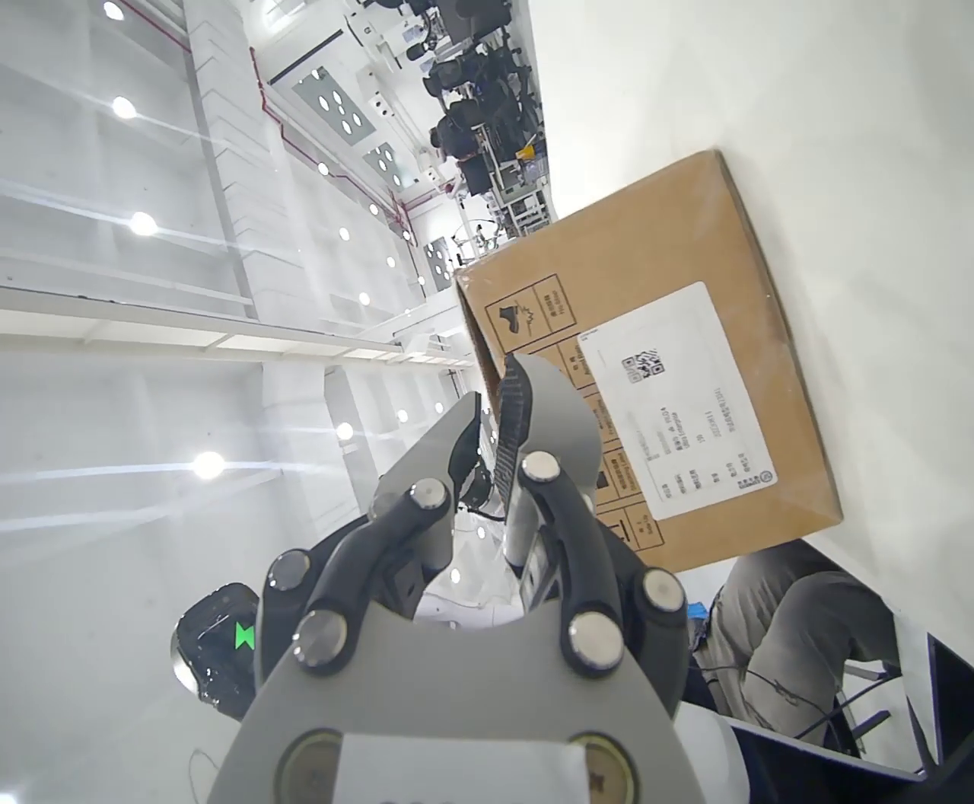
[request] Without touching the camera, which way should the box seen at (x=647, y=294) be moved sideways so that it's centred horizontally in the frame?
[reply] Left.
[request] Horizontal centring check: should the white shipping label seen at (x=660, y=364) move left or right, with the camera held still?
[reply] Left.
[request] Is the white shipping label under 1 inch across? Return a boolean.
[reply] False
